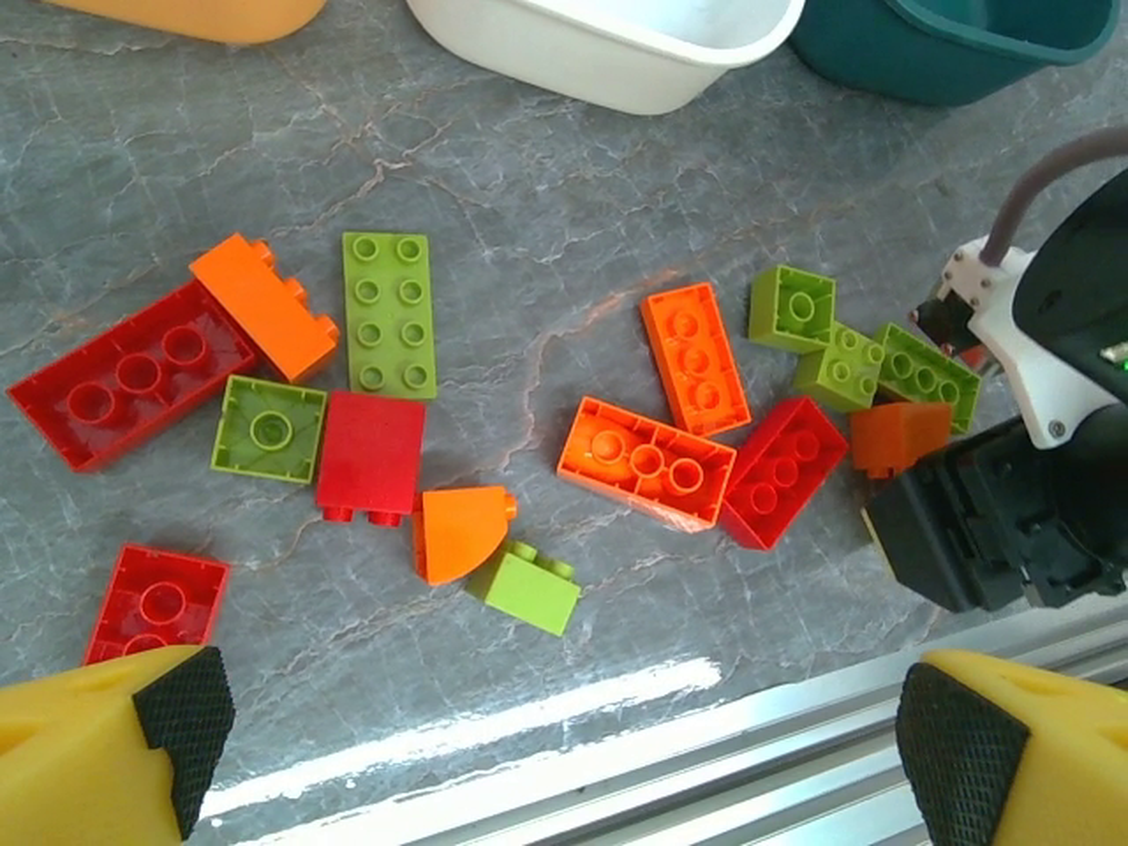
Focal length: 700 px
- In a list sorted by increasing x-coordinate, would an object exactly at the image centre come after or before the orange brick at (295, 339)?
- After.
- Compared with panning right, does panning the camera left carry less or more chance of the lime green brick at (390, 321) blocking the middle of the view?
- More.
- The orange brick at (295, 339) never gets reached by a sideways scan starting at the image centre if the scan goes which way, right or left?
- Right.
